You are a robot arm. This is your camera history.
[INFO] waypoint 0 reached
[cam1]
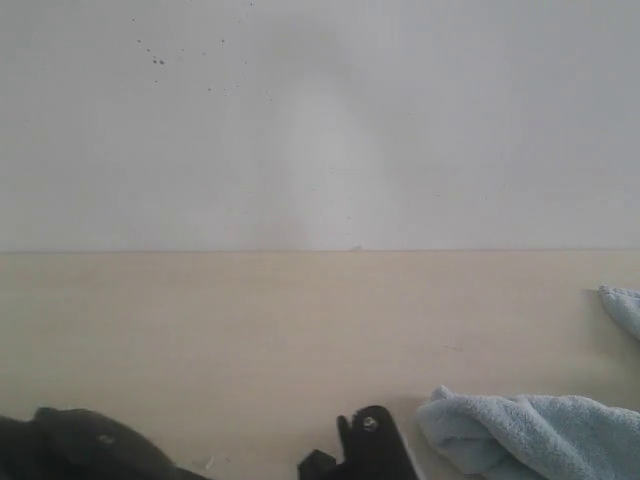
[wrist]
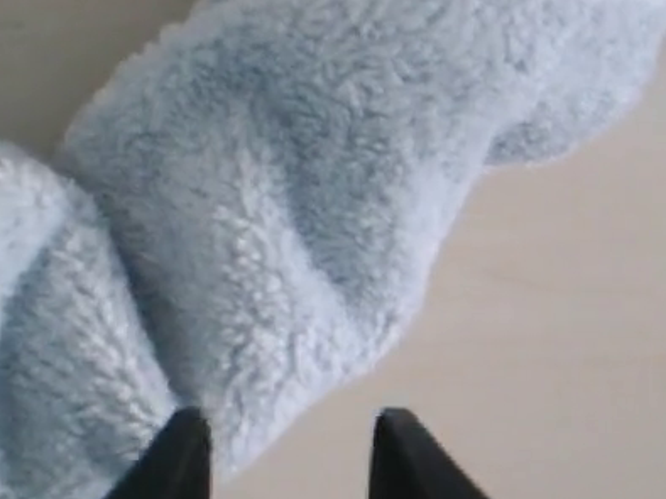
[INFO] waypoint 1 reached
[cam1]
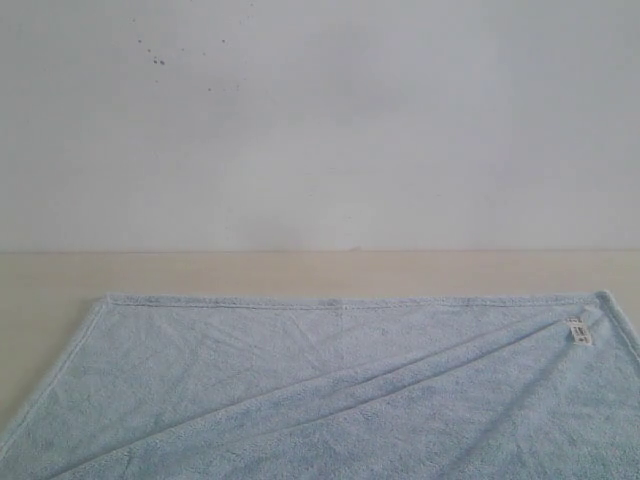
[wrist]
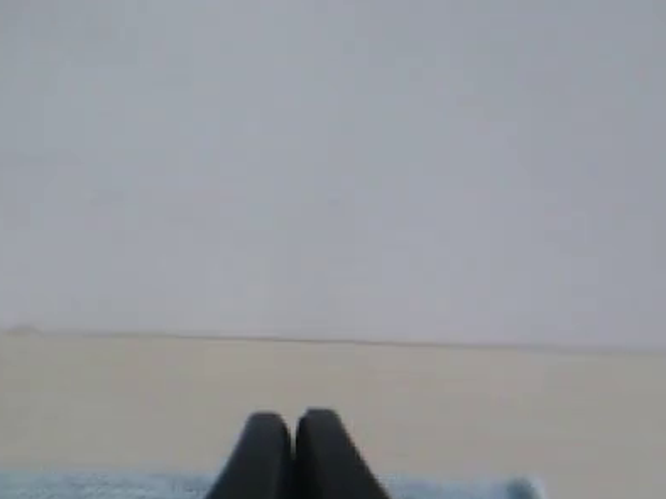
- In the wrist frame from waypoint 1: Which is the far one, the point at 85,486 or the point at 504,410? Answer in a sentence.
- The point at 504,410, it's more distant.
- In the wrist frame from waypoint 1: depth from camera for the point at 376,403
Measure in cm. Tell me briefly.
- 61.0 cm from the camera.
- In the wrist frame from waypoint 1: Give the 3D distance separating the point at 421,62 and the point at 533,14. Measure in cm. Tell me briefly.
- ~6.9 cm
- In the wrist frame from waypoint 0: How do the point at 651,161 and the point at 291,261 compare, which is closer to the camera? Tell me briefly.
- Should be the point at 291,261.
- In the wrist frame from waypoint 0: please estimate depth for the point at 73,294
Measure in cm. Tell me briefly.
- About 15.4 cm from the camera.
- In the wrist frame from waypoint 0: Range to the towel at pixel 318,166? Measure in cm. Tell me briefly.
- Roughly 15.7 cm from the viewpoint.
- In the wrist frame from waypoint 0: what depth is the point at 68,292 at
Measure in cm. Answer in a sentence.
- That's 15.4 cm.
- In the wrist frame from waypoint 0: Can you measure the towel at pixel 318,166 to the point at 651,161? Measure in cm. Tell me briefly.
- Around 13.3 cm, point to point.
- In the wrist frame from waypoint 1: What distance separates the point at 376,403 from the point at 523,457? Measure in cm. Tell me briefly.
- About 10.8 cm, straight-line.
